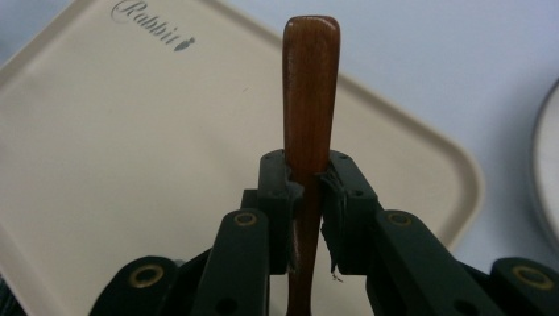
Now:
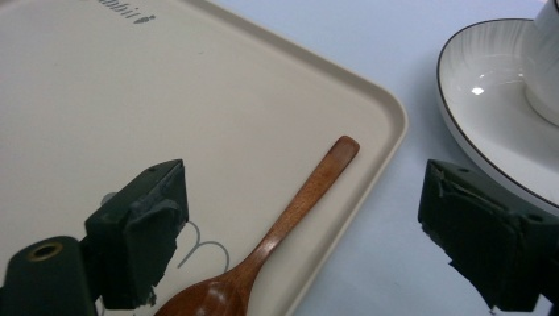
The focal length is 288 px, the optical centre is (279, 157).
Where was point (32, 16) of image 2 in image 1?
[82, 50]
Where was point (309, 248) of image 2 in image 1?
out of view
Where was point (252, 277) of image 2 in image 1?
out of view
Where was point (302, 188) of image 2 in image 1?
hidden
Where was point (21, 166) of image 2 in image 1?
[103, 226]
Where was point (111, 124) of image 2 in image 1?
[168, 182]
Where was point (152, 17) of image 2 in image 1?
[191, 41]
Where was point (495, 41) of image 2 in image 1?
out of view
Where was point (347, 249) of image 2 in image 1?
out of view
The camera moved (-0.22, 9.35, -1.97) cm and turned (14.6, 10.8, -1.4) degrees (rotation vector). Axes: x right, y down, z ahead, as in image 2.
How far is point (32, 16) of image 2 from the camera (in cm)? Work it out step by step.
In image 1: (82, 50)
Lens distortion: small
Corrected for the turn = (82, 50) rotated by (-14.6, -10.8, 1.4) degrees = (10, 112)
Shift in y = 112 − 16 = 96 px
Pixels from centre = 112 − 157 = -45 px
Depth = (focal length × move down − pixels from centre × move ahead) ÷ shift = (288 × 9.35 − (-45) × (-1.97)) ÷ 96 = (2692.8 − 88.65) ÷ 96 = 2604.15 ÷ 96 = 27.1 cm
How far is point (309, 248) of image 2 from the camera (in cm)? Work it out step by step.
In image 1: out of view, so can't triangulate
Depth ≈ 16.4 cm
